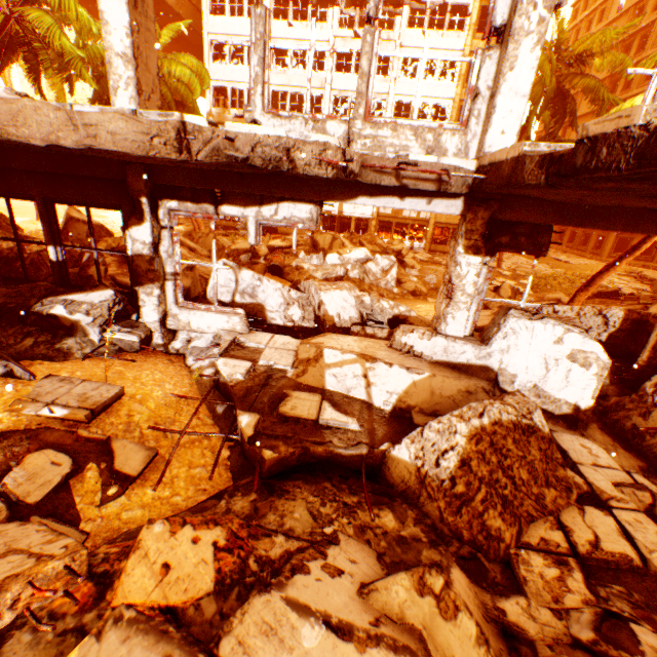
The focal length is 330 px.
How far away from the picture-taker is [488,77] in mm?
4086

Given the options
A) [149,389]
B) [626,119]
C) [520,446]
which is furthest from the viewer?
[149,389]

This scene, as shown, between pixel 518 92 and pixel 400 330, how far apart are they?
347 cm

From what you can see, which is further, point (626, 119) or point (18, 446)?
point (18, 446)

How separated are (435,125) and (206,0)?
32.1 m

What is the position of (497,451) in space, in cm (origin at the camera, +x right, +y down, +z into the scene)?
(160, 116, 311)

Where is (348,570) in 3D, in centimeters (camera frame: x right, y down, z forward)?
(14, 174, 237)

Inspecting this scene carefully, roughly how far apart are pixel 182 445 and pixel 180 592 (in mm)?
2154

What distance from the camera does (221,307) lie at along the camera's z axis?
577 centimetres

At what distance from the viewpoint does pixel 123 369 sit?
5.07 meters

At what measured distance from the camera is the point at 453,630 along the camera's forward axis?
80.9 inches

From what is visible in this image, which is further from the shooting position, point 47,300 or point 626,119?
point 47,300

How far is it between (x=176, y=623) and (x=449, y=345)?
172 inches

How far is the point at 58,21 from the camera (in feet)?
39.3

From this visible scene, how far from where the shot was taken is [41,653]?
5.97 feet

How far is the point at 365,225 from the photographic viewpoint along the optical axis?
4728cm

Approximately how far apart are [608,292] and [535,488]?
1716 cm

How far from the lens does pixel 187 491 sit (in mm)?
3604

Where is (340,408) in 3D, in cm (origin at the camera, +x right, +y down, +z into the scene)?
(15, 101, 418)

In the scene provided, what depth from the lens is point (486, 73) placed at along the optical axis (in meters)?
4.07

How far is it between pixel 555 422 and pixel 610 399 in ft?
4.95

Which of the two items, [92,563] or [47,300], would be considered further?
[47,300]

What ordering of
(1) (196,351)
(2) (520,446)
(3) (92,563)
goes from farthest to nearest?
(1) (196,351), (2) (520,446), (3) (92,563)
